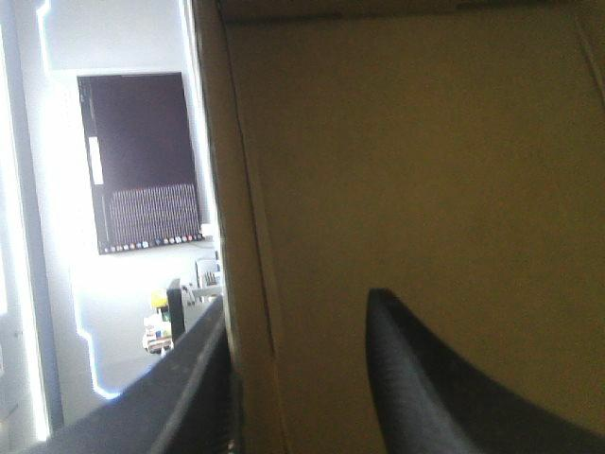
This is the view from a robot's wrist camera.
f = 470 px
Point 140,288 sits 4.97 metres from the camera.
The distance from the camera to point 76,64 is 4.56 metres.
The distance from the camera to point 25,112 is 4.42 metres.
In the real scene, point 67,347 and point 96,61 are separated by 2.83 metres, point to point.
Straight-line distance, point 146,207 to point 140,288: 0.86 metres.
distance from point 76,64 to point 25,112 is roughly 0.65 metres
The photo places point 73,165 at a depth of 4.60 metres.
